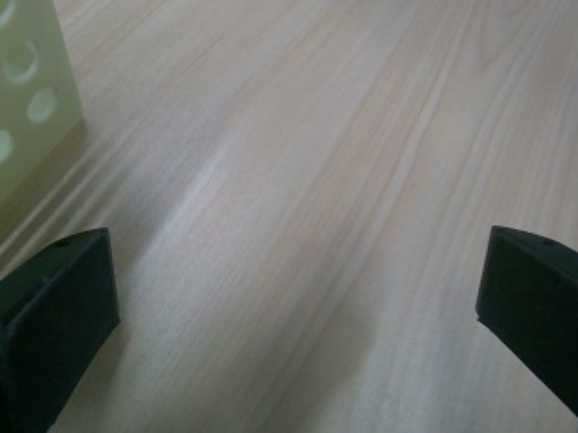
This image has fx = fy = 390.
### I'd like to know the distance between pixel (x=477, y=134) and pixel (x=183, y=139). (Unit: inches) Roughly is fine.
4 inches

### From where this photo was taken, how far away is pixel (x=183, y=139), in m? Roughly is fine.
0.12 metres

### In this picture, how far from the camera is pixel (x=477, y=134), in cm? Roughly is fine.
16 centimetres

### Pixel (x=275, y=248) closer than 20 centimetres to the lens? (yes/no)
Yes

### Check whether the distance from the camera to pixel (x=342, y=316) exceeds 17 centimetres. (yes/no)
No

